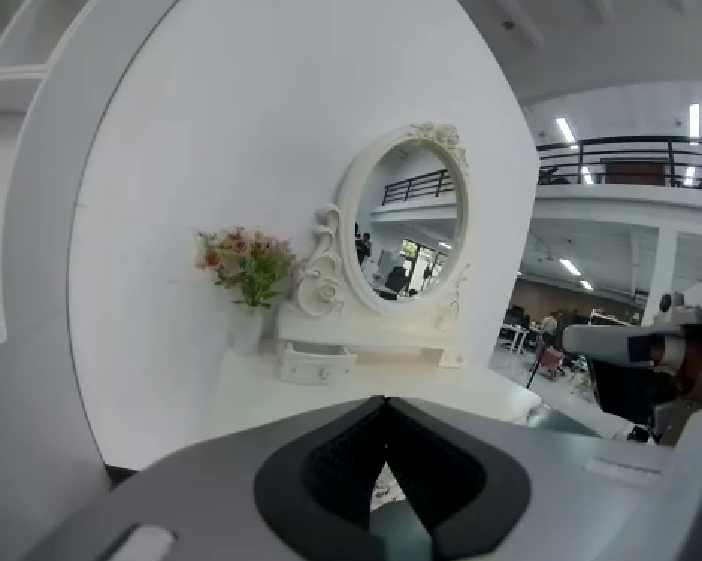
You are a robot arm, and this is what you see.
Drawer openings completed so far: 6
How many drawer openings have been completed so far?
6 drawer openings
Is it the case that the point at (302, 138) is closer to the camera than the point at (362, 397)? True or false?
False.
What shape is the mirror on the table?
Oval
need distance the point at (454, 297) to the drawer @ (317, 358)
Reply in plain English.
Approximately 629 mm.
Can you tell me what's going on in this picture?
A black gripper is in front of a white vanity table with an ornate mirror, a slightly open little drawer and a vase of flowers, with a large office-like space off to the right.
At what distance from the camera does the drawer @ (317, 358) appear? Reply in plain English.
That's 483 mm.
